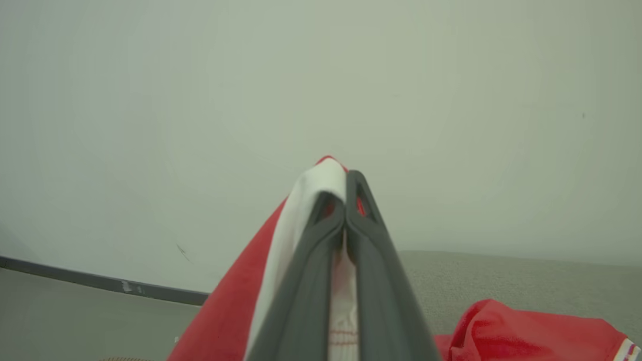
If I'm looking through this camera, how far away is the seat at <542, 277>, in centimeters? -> 40.4 cm
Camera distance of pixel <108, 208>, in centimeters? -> 74.2 cm
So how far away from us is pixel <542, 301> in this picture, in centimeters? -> 35.5 cm
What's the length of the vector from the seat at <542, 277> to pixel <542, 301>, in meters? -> 0.063 m
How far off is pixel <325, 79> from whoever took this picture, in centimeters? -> 51.8 cm
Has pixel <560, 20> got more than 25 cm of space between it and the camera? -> yep
